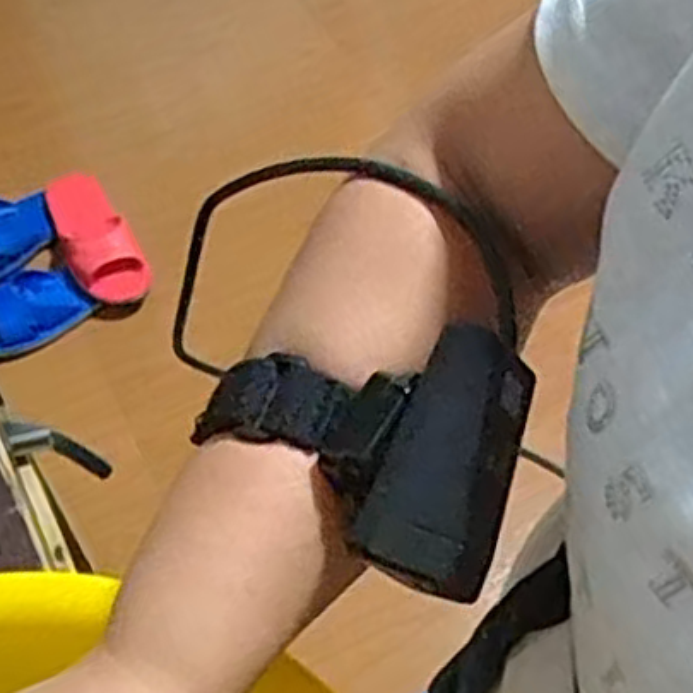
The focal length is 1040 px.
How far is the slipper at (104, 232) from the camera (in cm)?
146.1
